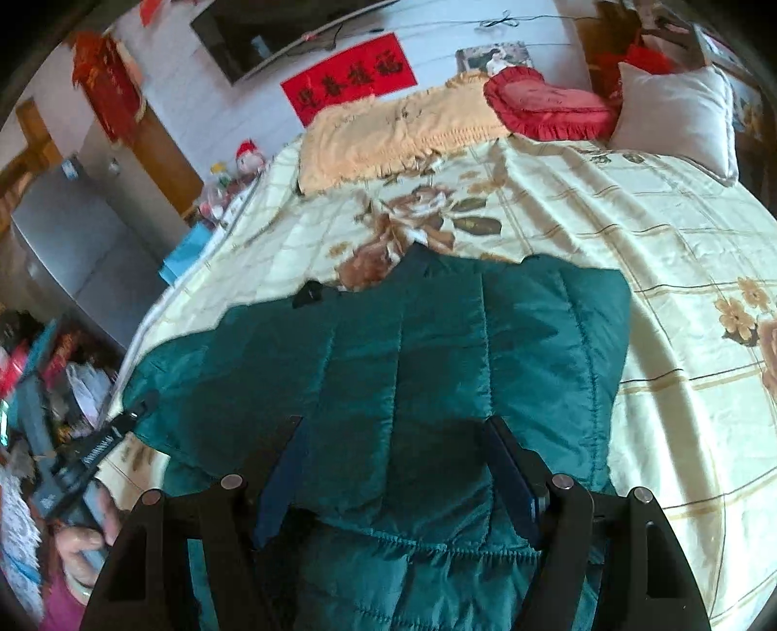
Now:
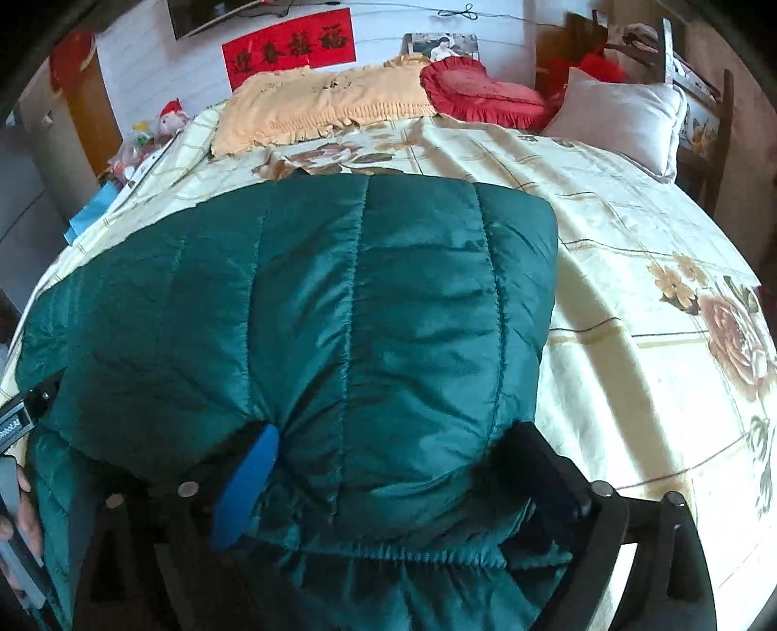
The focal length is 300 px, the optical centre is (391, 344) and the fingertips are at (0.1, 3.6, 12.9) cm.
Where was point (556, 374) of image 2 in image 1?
[629, 418]
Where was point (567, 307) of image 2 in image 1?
[641, 358]
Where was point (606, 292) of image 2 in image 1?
[675, 339]
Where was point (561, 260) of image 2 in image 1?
[635, 316]
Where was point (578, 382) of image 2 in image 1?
[644, 424]
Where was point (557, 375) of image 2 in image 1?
[630, 419]
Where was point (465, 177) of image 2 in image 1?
[556, 229]
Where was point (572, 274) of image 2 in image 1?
[645, 329]
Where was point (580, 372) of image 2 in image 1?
[647, 416]
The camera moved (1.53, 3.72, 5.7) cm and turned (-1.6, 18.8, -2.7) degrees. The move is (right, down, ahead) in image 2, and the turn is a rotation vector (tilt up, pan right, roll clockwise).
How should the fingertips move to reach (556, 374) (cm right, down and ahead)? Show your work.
Match in image 1: (629, 418)
Lens distortion: too large to triangulate
Estimated depth ≈ 14.3 cm
Right of the camera ≈ 8.9 cm
Down from the camera ≈ 1.6 cm
From the fingertips = (right, down, depth) - fingertips = (8.9, 1.6, 14.3) - (0.1, 3.6, 12.9) = (8.8, -2.0, 1.4) cm
Would the fingertips close on that exact spot? no
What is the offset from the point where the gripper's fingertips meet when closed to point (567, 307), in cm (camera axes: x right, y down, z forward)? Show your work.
Match in image 1: (641, 358)
Lens distortion: too large to triangulate
Estimated depth ≈ 16.6 cm
Right of the camera ≈ 11.2 cm
Down from the camera ≈ -2.4 cm
From the fingertips = (right, down, depth) - fingertips = (11.2, -2.4, 16.6) - (0.1, 3.6, 12.9) = (11.1, -6.0, 3.7) cm
Would the fingertips close on that exact spot? no
